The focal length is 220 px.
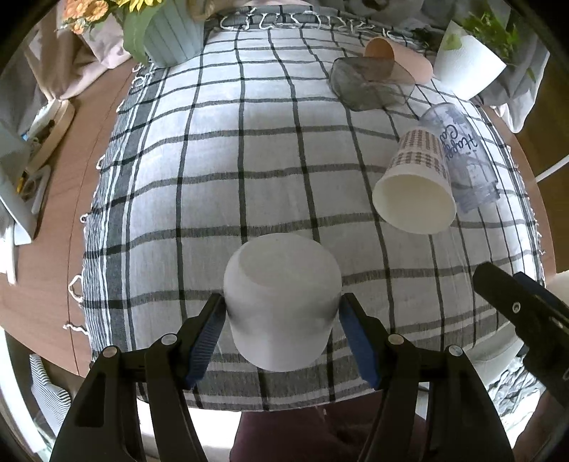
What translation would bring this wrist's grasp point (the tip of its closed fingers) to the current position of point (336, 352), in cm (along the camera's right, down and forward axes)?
(4.5, 5.6, 2.9)

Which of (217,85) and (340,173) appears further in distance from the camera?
(217,85)

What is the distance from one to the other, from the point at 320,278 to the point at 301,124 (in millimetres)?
179

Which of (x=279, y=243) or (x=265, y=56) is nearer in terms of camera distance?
(x=279, y=243)

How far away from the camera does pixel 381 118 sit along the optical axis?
21.9cm

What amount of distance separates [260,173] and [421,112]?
0.260m

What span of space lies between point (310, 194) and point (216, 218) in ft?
0.281

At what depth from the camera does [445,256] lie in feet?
0.592

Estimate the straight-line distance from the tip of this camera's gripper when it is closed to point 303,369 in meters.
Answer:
0.075

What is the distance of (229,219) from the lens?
0.182m

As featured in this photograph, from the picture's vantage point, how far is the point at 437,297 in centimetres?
17.0

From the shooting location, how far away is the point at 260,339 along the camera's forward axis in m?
0.105

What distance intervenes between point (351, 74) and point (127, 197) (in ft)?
0.894

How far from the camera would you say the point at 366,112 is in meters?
0.219

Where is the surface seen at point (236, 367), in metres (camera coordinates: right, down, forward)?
(-0.037, 0.103, 0.154)

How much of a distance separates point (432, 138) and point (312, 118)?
0.425ft

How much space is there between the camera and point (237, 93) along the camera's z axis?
22.0 centimetres

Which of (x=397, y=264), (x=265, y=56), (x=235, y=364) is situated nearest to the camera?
(x=235, y=364)

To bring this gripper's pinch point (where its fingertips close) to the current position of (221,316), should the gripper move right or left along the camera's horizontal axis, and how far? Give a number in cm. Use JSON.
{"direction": "left", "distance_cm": 3.1}

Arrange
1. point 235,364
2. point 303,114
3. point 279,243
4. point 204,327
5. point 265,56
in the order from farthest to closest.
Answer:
point 265,56 > point 303,114 > point 235,364 > point 279,243 > point 204,327

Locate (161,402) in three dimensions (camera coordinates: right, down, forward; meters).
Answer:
(-0.035, 0.047, 0.043)

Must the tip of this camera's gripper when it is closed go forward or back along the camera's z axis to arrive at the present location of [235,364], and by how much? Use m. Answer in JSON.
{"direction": "forward", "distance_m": 0.024}

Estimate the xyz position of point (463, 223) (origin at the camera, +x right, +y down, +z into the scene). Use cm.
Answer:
(21.4, -2.1, 19.1)

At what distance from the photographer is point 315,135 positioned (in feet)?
0.677

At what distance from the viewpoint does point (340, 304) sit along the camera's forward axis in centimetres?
11.1

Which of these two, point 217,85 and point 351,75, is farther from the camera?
point 217,85

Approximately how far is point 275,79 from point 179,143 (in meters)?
0.151
